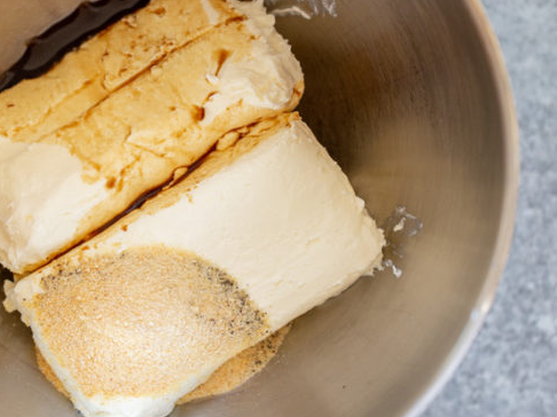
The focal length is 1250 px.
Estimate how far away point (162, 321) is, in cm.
40.8
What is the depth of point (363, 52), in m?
0.414
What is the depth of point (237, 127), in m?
0.423
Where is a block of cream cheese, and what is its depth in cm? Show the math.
Location: (197, 275)
Edges: (56, 374), (342, 173)
Size in the image = sqrt((342 - 56)^2 + (374 - 173)^2) = 350 px
Actual size: about 11.5 cm
Depth = focal length * actual size / size in the image = 1250 * 11.5 / 350 = 41.1 cm
